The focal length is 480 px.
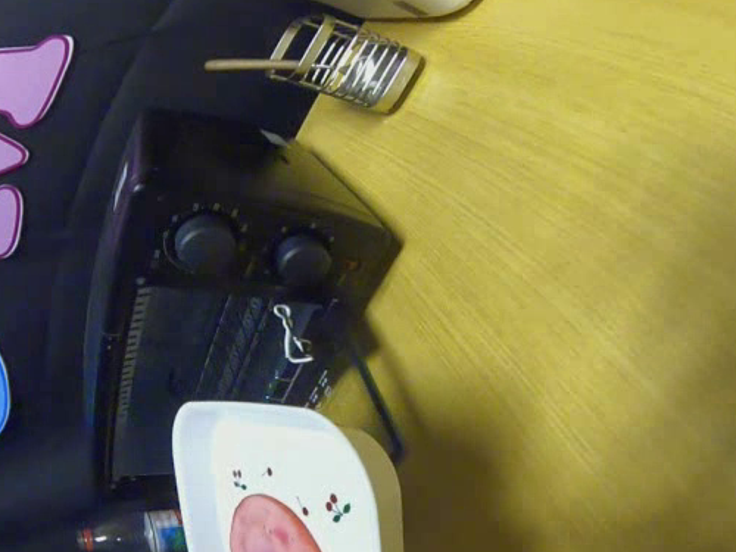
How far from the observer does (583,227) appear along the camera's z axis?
0.797 ft

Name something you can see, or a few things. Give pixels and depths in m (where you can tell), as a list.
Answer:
- wooden table [692, 352]: 0.184 m
- plate [265, 455]
- wire rack [346, 62]
- black toaster oven [218, 293]

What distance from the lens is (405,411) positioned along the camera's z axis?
306mm

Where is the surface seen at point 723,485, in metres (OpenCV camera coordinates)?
(0.166, 0.100, 0.152)

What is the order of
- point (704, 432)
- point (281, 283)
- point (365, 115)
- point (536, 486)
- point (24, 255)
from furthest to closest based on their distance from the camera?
point (24, 255)
point (365, 115)
point (281, 283)
point (536, 486)
point (704, 432)

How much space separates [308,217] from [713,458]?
271 mm

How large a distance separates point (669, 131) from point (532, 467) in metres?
0.232

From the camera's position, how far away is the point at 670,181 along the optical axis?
0.207 meters

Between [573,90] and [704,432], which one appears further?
[573,90]

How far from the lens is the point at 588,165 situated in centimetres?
24.7

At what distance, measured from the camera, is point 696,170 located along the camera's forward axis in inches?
7.72

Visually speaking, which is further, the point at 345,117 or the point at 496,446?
the point at 345,117

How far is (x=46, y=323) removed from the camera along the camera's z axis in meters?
0.594

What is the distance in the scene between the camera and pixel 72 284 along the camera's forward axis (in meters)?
0.598

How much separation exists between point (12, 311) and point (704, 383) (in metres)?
0.780

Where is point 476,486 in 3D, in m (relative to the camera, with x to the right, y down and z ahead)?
(0.066, 0.144, 0.255)

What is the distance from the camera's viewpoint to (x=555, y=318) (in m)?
0.245

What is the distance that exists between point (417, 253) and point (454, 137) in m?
0.102
